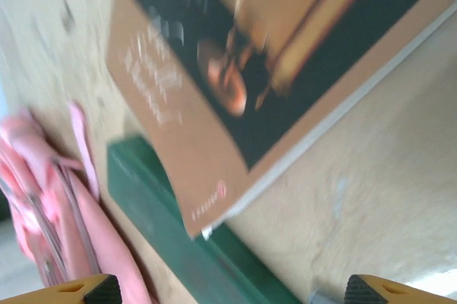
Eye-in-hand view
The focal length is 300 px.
**Question:** In the direction the fingers point, how far is the book @ (x=233, y=85) ahead of the jaws in centimetres? Round it. Leave out the unit.
**Answer:** 7

**Question:** In the direction the fingers point, how far is the bag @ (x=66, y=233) ahead of the jaws in centimetres? Round it. Leave out the unit.
**Answer:** 22

**Question:** Left or right of the gripper: the bag?
**Answer:** left

